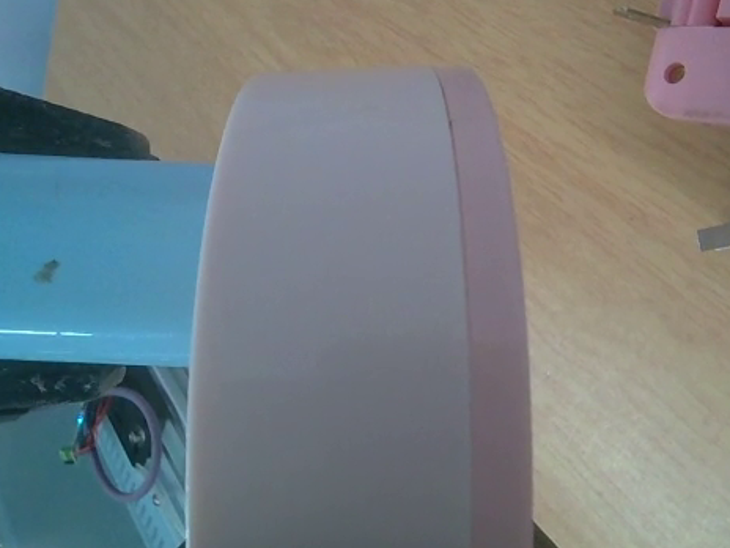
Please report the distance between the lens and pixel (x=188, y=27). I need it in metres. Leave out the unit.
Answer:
0.396
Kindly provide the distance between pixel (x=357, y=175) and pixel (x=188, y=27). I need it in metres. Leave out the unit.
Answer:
0.378
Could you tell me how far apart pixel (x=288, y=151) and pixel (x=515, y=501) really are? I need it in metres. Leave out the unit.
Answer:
0.042
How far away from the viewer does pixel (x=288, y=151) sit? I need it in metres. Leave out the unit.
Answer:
0.068
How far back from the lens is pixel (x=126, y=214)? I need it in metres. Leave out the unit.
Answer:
0.073
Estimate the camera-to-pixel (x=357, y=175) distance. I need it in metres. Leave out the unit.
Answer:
0.065
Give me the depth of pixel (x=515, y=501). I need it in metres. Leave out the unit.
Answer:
0.055
